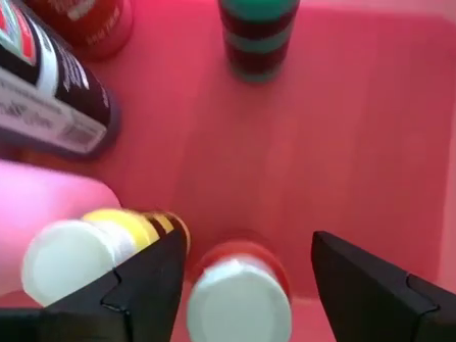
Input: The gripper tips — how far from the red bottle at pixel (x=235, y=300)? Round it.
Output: 3 centimeters
